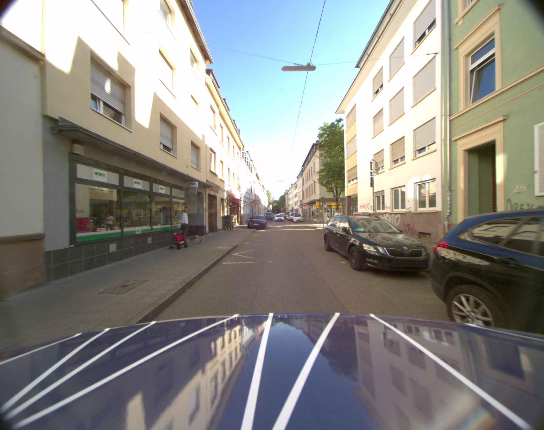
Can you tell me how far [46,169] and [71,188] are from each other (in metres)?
0.58

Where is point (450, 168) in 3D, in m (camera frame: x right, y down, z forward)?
(6.87, -1.80, 7.57)

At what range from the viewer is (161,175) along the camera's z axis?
26.5ft

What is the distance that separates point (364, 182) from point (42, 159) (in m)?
16.4

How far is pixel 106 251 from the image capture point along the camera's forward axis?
5500mm

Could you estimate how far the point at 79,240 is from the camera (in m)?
4.77

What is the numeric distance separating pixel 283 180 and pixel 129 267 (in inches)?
1157

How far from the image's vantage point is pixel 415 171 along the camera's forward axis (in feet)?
31.6

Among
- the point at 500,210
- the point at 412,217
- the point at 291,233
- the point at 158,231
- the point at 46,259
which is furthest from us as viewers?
the point at 291,233

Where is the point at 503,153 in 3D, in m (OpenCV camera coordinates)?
(6.93, -1.83, 5.88)

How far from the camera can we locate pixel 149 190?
7463 mm

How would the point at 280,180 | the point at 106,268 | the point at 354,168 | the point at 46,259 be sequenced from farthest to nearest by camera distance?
the point at 280,180
the point at 354,168
the point at 106,268
the point at 46,259

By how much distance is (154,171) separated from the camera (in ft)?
24.1

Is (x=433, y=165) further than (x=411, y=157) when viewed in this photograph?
No

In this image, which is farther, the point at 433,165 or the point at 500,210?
the point at 433,165

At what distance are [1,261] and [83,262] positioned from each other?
5.05ft

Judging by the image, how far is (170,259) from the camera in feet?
22.3

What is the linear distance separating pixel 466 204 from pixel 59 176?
39.9ft

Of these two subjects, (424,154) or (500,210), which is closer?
(500,210)

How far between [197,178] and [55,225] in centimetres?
789

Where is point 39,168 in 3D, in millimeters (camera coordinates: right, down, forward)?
(-4742, -938, 3984)

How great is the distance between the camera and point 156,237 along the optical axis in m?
7.84

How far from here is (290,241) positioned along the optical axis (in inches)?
432
